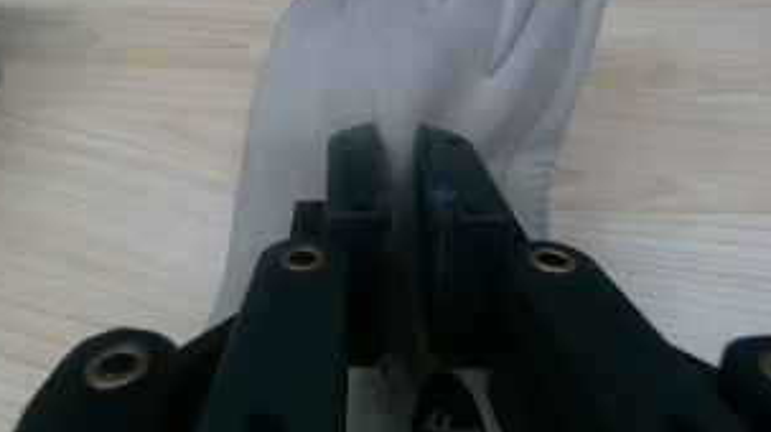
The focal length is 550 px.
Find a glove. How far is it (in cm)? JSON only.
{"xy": [405, 49], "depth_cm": 13.6}
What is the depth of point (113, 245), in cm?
23.1
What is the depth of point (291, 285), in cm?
6.8
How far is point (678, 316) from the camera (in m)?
0.183
